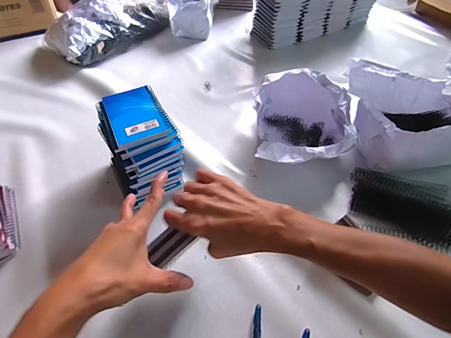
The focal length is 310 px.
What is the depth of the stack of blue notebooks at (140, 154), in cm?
53.7
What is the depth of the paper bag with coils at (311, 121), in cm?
59.4
